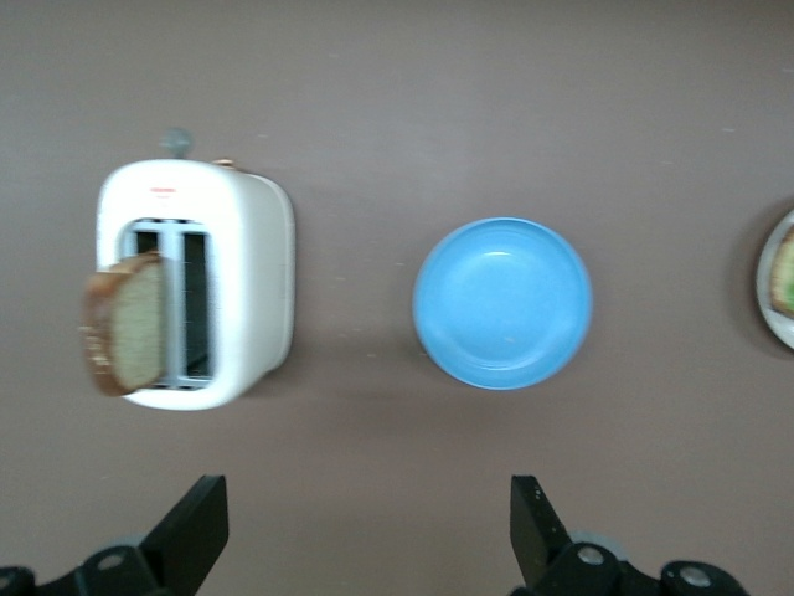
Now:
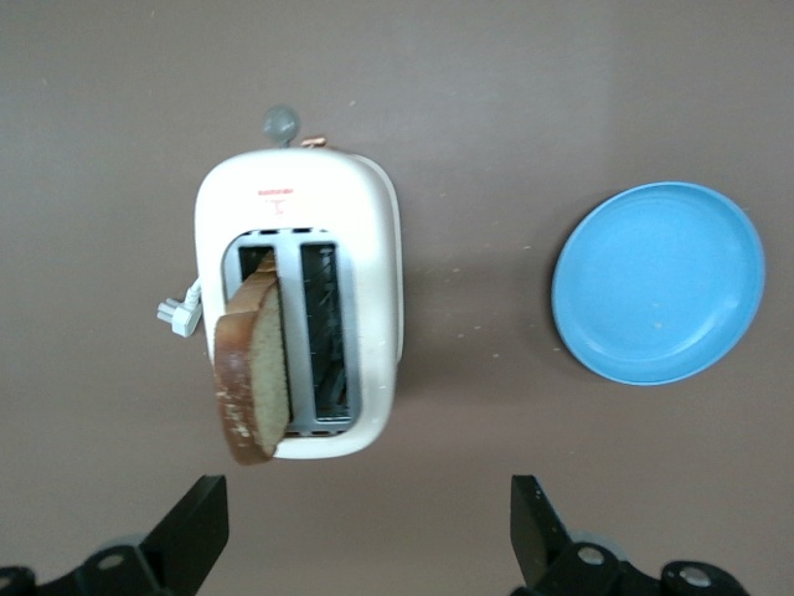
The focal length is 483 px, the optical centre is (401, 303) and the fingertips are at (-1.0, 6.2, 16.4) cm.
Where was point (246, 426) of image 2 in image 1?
[102, 356]
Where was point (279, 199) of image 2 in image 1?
[165, 195]
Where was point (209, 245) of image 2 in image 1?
[107, 227]
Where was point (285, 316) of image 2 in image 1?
[166, 288]
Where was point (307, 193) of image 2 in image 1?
[187, 192]
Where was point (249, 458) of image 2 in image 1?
[107, 388]
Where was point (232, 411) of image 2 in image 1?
[91, 343]
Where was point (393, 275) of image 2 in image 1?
[267, 268]
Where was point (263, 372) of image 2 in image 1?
[129, 322]
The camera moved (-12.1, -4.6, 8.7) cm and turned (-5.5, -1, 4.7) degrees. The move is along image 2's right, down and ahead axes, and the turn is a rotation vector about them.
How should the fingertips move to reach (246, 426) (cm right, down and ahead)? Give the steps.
Same point in image 1: (102, 356)
Lens distortion: small
Corrected for the turn = (102, 356) rotated by (5.5, 1, -4.7) degrees = (119, 333)
Parallax in x = 119 − 246 = -127 px
Pixels from centre = 119 − 401 = -282 px
Depth = (focal length × move right − pixels from centre × move ahead) / parallax = (483 × (-12.1) − (-282) × 8.7) / (-127) = (-5844.3 − (-2453.4)) / (-127) = -3390.9 / (-127) = 26.7 cm
Right of the camera = (x − centre x) × depth / focal length = (246 − 401) × 26.7 / 483 = -8.6 cm
Down from the camera = (y − centre y) × depth / focal length = (426 − 303) × 26.7 / 483 = 6.8 cm
From the fingertips = (right, down, depth) − fingertips = (-8.6, 6.8, 26.7) − (-1.0, 6.2, 16.4) = (-7.6, 0.6, 10.3) cm
Between the fingers? no
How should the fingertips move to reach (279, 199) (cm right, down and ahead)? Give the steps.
Same point in image 1: (165, 195)
Lens distortion: small
Corrected for the turn = (165, 195) rotated by (5.5, 1, -4.7) degrees = (160, 166)
Parallax in x = 160 − 279 = -119 px
Pixels from centre = 160 − 401 = -241 px
Depth = (focal length × move right − pixels from centre × move ahead) / parallax = (483 × (-12.1) − (-241) × 8.7) / (-119) = (-5844.3 − (-2096.7)) / (-119) = -3747.6 / (-119) = 31.5 cm
Right of the camera = (x − centre x) × depth / focal length = (279 − 401) × 31.5 / 483 = -8.0 cm
Down from the camera = (y − centre y) × depth / focal length = (199 − 303) × 31.5 / 483 = -6.8 cm
From the fingertips = (right, down, depth) − fingertips = (-8.0, -6.8, 31.5) − (-1.0, 6.2, 16.4) = (-7.0, -13.0, 15.1) cm
Between the fingers? no
